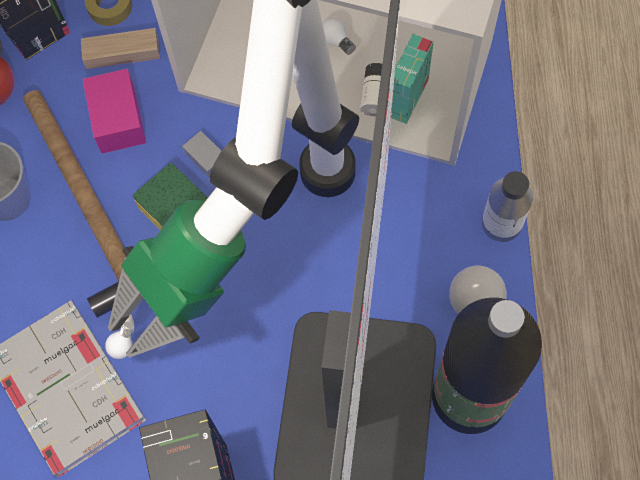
the ball at x=475, y=286 depth - 1.19 m
depth offset point x=601, y=304 relative to the bulb at x=120, y=341 - 1.11 m
the ball at x=475, y=286 to the bulb at x=120, y=341 dist - 0.41 m
the bottle at x=507, y=207 range from camera - 1.20 m
